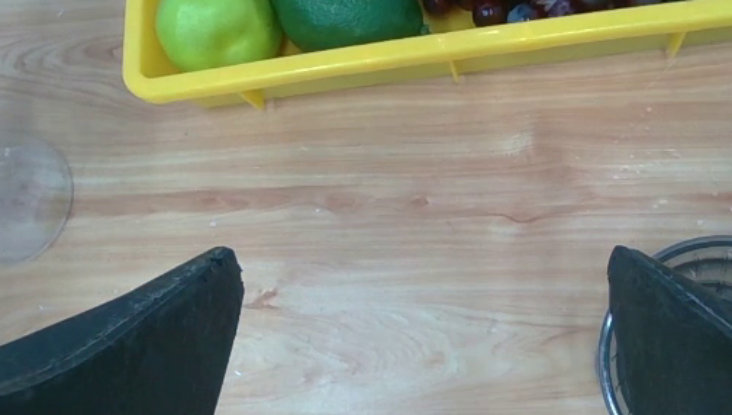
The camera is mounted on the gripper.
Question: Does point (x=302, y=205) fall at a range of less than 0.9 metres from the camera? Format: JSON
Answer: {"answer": true}

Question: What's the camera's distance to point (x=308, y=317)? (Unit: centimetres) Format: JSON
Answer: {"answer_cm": 37}

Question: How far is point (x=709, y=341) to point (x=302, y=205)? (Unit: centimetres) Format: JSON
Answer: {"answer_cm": 31}

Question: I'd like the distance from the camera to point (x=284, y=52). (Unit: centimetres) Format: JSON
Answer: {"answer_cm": 39}

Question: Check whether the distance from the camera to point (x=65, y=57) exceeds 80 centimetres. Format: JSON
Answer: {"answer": false}

